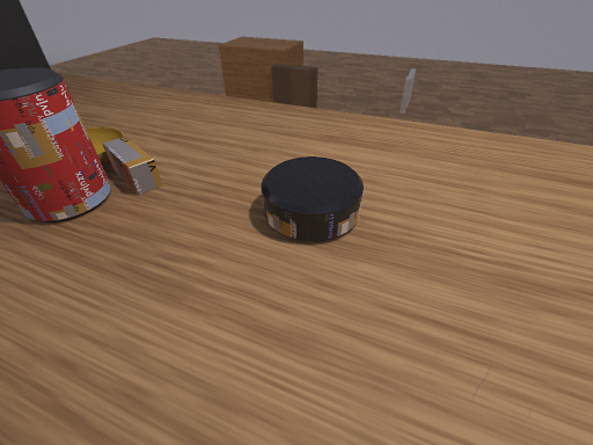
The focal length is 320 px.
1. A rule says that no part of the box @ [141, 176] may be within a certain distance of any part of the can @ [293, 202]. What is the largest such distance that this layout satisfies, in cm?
11.3 cm.
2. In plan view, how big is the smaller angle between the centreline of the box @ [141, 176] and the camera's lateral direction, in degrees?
47 degrees.
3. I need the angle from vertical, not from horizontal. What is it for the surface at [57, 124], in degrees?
0 degrees.
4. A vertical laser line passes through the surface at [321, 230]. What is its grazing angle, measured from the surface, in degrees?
0 degrees.
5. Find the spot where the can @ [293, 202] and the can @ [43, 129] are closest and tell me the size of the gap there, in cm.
15.1 cm.
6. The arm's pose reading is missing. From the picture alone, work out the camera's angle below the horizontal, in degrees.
40 degrees.
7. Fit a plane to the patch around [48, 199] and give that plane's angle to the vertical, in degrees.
0 degrees.
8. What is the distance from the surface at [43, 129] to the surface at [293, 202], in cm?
19.3 cm.
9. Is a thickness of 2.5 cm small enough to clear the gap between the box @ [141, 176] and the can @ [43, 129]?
Nope.
